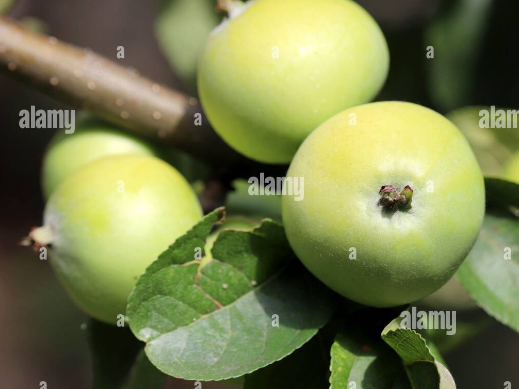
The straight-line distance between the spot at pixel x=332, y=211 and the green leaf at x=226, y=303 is 39 mm.
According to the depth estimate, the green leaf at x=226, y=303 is 249 mm from the camera.
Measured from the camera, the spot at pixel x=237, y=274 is 253 mm away.
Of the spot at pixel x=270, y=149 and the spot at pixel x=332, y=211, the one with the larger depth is the spot at pixel x=270, y=149.
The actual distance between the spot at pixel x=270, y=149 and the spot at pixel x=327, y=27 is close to 34 mm.
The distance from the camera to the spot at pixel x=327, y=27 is 256 mm.
